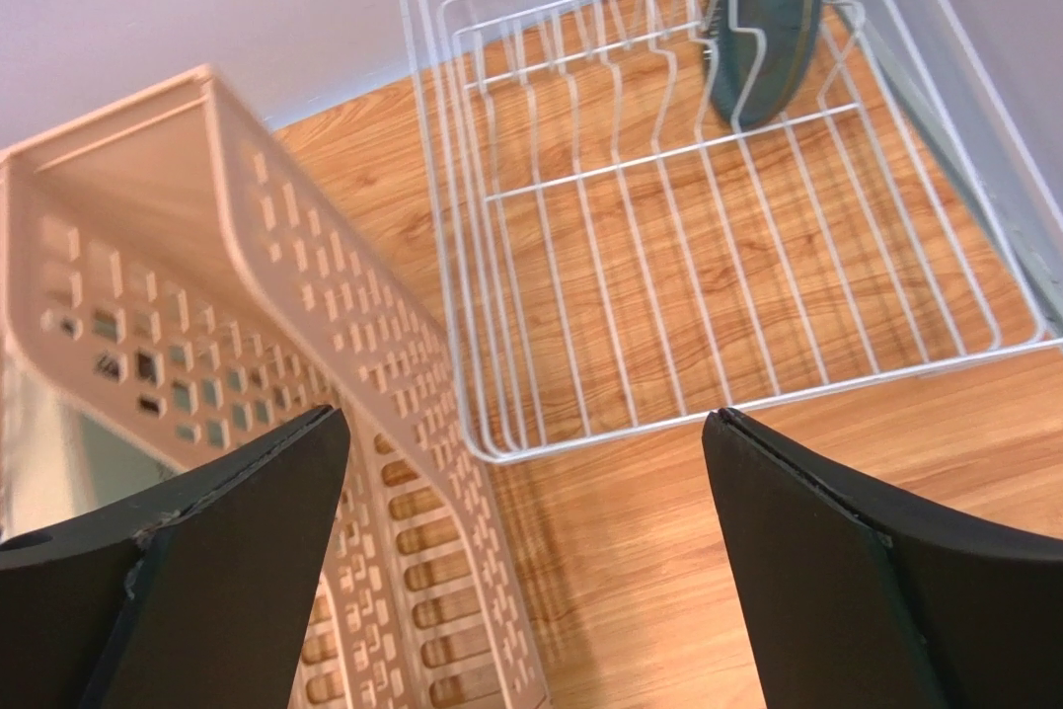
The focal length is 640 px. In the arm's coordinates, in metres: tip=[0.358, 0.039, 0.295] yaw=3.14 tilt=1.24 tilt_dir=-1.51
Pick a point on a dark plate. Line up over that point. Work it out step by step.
Dark plate: at (783, 70)
Spot straight below the gripper: (606, 528)
Offset right in the image ≈ 0.130 m
Offset up in the image ≈ 0.267 m
Image right, in the arm's axes = (cos(yaw), sin(yaw)) = (cos(3.14), sin(3.14)) = (-1.000, 0.002)
Image up, in the arm's axes = (-sin(yaw), cos(yaw)) = (-0.002, -1.000)
Move = offset right × image right + offset up × image up = 0.130 × (-1.000, 0.002) + 0.267 × (-0.002, -1.000) = (-0.131, -0.267) m
New position = tip + move = (0.358, 0.039) + (-0.131, -0.267) = (0.227, -0.228) m
Length of the move = √((-0.131)² + (-0.267)²) = 0.297 m
Lined up before moving (within 0.02 m)? 0.297 ≥ 0.02, so no
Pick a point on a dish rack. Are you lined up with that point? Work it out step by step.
Dish rack: at (695, 266)
Spot straight below the gripper: (606, 528)
Offset right in the image ≈ 0.072 m
Offset up in the image ≈ 0.177 m
Image right, in the arm's axes = (cos(yaw), sin(yaw)) = (cos(3.14), sin(3.14)) = (-1.000, 0.002)
Image up, in the arm's axes = (-sin(yaw), cos(yaw)) = (-0.002, -1.000)
Move = offset right × image right + offset up × image up = 0.072 × (-1.000, 0.002) + 0.177 × (-0.002, -1.000) = (-0.072, -0.177) m
New position = tip + move = (0.358, 0.039) + (-0.072, -0.177) = (0.286, -0.138) m
Length of the move = √((-0.072)² + (-0.177)²) = 0.191 m
Lined up (within 0.02 m)? 0.191 ≥ 0.02, so no
